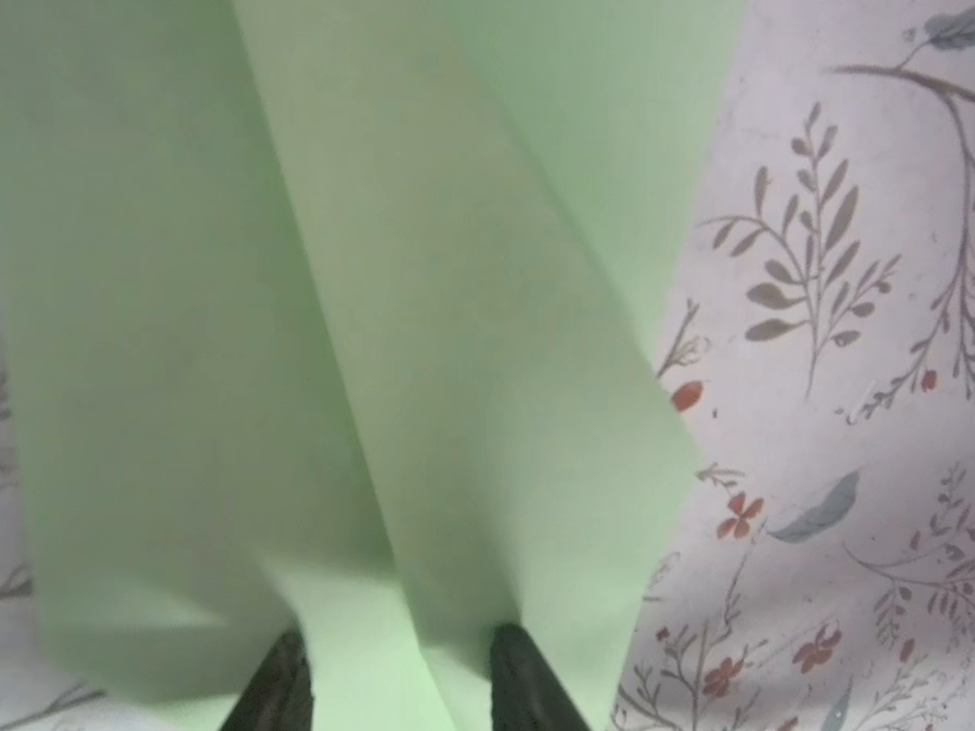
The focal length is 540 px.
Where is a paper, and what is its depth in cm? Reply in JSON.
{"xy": [205, 36], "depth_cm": 6.3}
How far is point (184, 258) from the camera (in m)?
0.070
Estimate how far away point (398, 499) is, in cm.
8.9
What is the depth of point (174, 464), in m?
0.078
